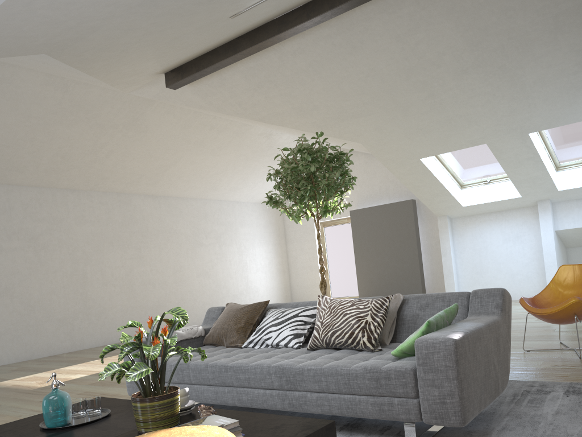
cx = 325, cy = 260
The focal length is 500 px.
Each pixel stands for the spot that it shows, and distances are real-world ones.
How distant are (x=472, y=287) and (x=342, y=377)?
7.62m

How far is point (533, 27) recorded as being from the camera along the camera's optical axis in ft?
17.2

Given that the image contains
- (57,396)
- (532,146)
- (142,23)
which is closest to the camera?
(57,396)

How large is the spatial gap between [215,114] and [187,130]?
76cm

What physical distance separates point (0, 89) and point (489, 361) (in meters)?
6.55

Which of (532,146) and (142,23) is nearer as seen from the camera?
(142,23)

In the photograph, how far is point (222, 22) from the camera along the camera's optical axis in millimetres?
4799

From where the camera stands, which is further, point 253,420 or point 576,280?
point 576,280

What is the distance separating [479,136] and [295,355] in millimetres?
5284

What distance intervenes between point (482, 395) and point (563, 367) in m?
1.66

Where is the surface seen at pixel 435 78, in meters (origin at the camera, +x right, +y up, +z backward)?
(1.33, 2.21, -6.14)

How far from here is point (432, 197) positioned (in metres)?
9.09

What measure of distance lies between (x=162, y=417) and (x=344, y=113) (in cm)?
574

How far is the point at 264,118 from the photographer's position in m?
7.33

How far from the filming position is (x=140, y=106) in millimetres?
7494

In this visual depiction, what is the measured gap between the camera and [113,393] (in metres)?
4.55

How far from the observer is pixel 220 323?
12.7 ft

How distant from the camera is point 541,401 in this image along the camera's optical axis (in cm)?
294

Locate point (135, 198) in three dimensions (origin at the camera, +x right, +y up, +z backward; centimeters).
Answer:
(-369, 119, -977)

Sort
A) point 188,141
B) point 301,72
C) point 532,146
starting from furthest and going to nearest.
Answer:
point 188,141
point 532,146
point 301,72

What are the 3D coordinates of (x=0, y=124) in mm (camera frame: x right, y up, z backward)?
(-4318, 1803, -6690)

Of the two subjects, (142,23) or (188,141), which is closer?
(142,23)

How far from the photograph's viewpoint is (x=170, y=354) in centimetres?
223
